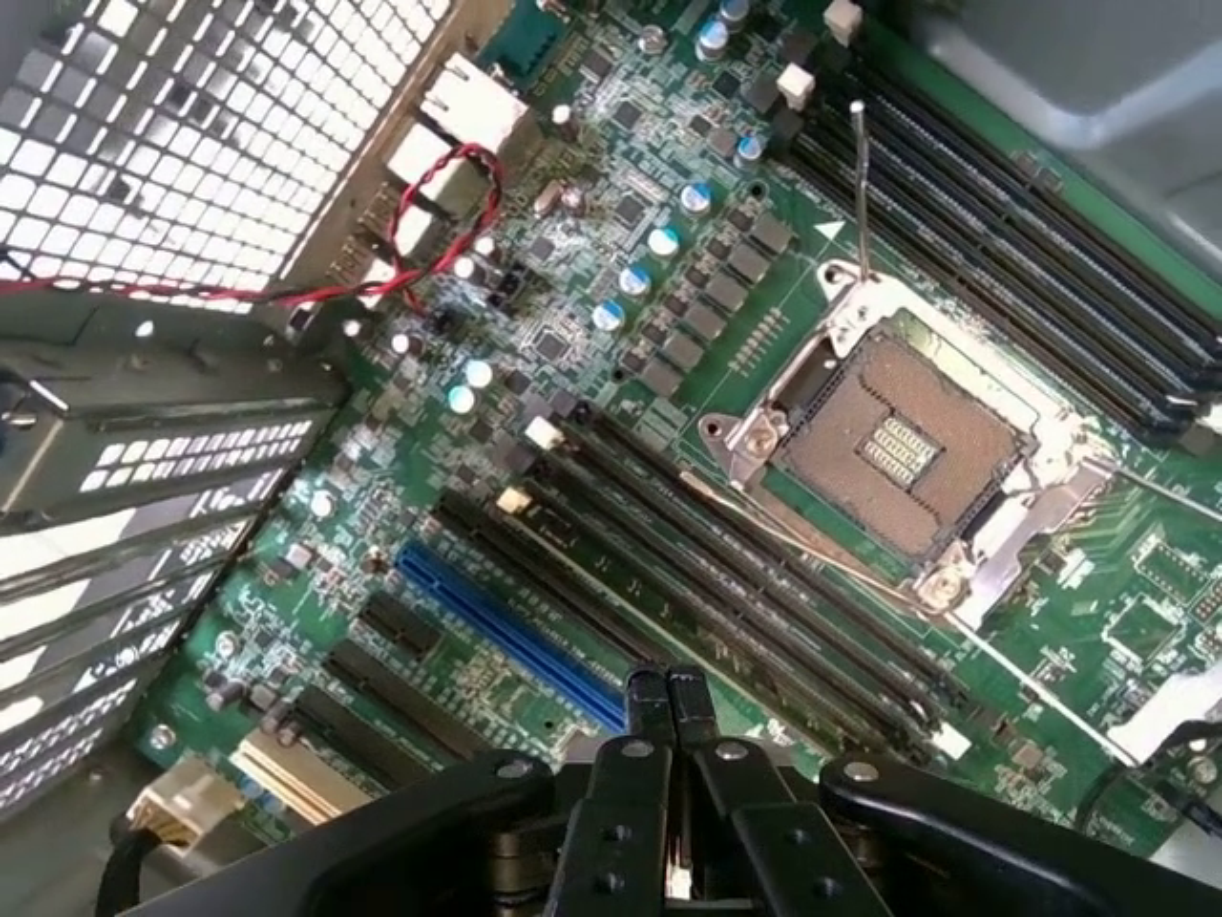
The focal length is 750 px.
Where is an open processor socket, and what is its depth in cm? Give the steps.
Location: (907, 438)
Opposite edges: (792, 358), (1028, 544)
Span in the image = sqrt((1028 - 792)^2 + (544 - 358)^2) = 300 px
Real span: about 8.5 cm
Depth = focal length * real span / span in the image = 750 * 8.5 / 300 = 21.2 cm
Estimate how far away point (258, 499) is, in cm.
22.9
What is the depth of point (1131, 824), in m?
0.230
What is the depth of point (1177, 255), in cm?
20.8
